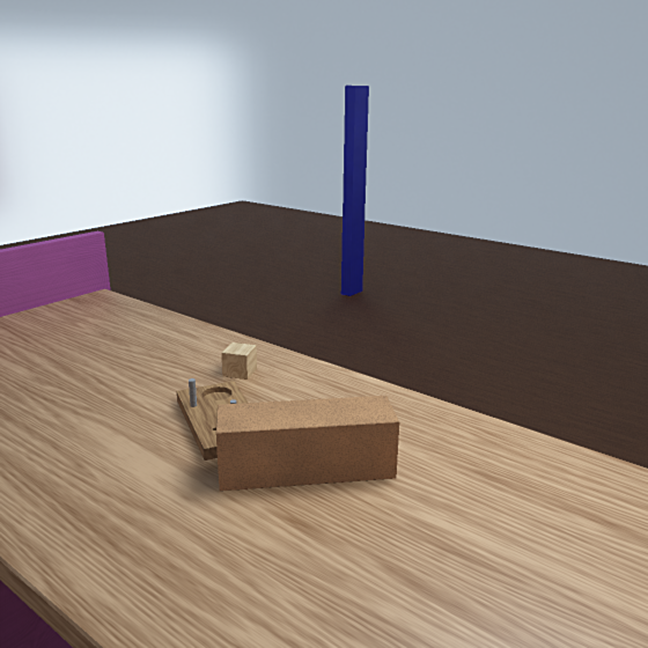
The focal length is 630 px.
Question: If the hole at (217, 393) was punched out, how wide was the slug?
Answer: ~38 millimetres

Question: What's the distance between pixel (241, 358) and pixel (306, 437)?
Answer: ~265 millimetres

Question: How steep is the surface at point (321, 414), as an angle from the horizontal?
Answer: ~0 degrees

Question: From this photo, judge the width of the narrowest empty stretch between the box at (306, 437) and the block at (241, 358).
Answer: ~196 millimetres

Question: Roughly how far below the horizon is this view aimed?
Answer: ~21 degrees

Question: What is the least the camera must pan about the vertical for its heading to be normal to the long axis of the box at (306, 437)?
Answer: ~8 degrees

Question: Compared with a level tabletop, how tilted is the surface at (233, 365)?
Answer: ~90 degrees

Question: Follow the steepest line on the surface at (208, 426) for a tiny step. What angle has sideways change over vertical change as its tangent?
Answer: ~89 degrees

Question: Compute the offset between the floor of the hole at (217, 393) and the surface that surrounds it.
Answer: ~8 millimetres

